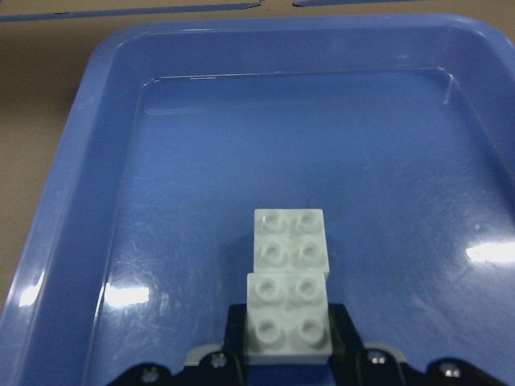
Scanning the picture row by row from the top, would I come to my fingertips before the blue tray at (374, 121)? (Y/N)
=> N.
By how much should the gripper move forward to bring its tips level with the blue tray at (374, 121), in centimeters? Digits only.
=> 9.0
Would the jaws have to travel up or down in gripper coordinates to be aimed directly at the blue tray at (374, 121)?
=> up
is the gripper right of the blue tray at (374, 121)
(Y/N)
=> N.
